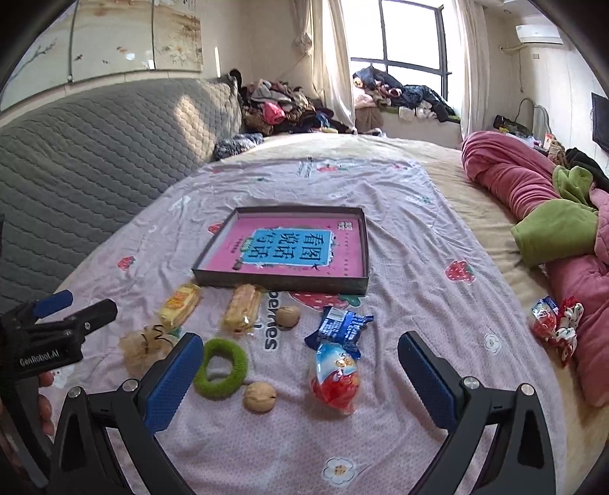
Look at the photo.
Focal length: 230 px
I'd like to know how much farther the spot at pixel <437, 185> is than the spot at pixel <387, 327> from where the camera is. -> approximately 15.3in
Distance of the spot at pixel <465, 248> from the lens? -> approximately 16.2in
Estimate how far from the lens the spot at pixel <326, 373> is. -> approximately 7.9in
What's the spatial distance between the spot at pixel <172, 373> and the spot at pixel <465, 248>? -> approximately 20.8in
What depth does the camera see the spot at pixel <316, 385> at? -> approximately 7.9in
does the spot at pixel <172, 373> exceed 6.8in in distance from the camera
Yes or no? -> no
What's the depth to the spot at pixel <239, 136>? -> approximately 54.2in
